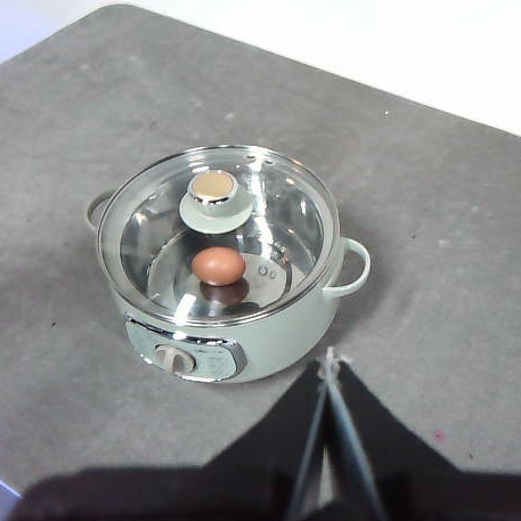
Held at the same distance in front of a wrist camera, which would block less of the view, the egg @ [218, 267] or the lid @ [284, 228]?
the egg
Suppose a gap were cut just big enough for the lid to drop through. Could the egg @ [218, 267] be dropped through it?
yes
